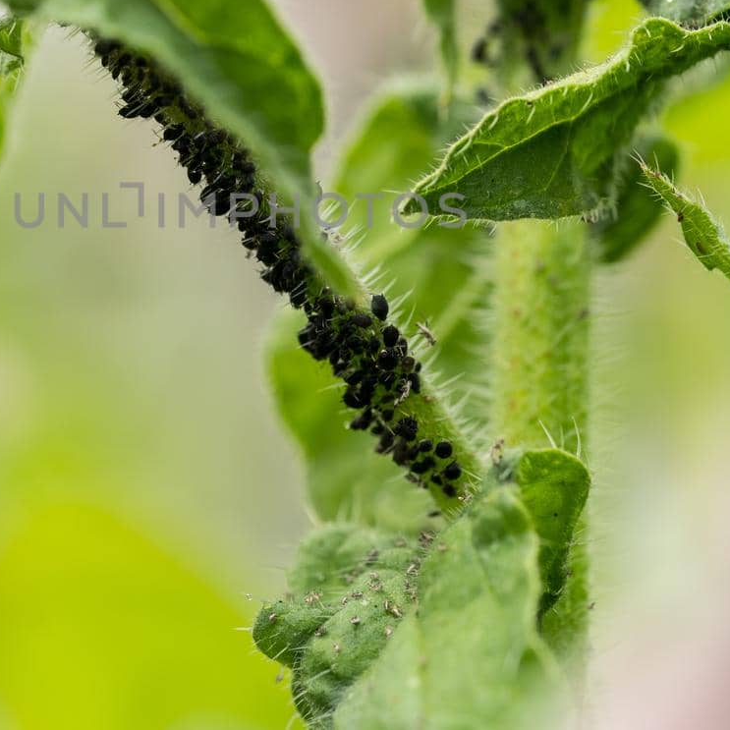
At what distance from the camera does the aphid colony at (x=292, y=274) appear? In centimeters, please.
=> 20.0 centimeters
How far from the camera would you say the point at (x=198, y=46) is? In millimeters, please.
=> 177 millimeters
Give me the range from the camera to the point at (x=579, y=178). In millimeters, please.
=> 199 millimeters
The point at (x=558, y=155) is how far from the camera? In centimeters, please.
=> 19.9 centimeters
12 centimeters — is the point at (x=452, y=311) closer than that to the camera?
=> No
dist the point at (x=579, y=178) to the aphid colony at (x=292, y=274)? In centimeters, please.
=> 2.3 centimeters
